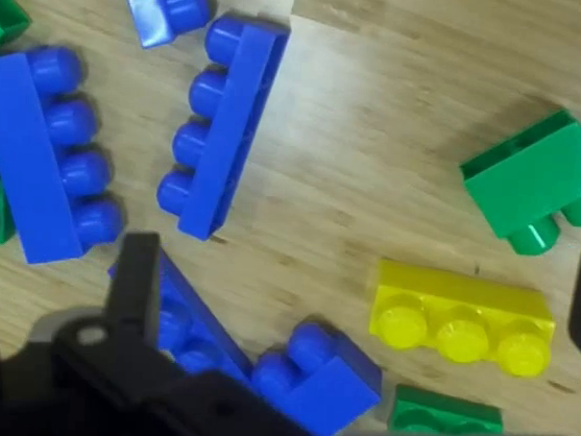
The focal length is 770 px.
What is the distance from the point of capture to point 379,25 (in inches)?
16.63

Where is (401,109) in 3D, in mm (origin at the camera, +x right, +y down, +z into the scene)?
(62, -62, 439)

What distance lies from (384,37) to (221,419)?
36.2cm

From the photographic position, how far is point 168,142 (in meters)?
0.466

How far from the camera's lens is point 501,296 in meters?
0.446

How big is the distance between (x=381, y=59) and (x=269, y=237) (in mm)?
130

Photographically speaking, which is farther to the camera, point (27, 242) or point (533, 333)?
point (27, 242)

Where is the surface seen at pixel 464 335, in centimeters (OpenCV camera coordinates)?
(9.2, 6.2, 42.2)

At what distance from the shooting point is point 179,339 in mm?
478

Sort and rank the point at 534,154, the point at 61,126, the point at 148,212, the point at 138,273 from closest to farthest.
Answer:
the point at 138,273, the point at 534,154, the point at 61,126, the point at 148,212

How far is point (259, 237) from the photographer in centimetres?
48.2

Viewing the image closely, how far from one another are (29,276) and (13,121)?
0.404 feet

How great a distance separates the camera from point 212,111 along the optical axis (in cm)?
42.9

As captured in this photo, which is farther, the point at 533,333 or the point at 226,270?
the point at 226,270

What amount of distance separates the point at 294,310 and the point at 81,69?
7.97 inches

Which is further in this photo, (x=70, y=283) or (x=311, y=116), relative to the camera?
(x=70, y=283)

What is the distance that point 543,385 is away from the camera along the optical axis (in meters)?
0.493

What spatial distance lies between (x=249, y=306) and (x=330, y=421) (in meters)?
0.087

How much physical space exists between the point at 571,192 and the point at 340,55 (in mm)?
142

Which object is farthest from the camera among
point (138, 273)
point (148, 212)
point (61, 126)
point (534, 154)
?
point (148, 212)

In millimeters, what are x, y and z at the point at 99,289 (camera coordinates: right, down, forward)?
(-129, 48, 513)

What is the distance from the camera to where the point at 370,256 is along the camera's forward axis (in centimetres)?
47.6

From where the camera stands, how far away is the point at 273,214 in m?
0.474
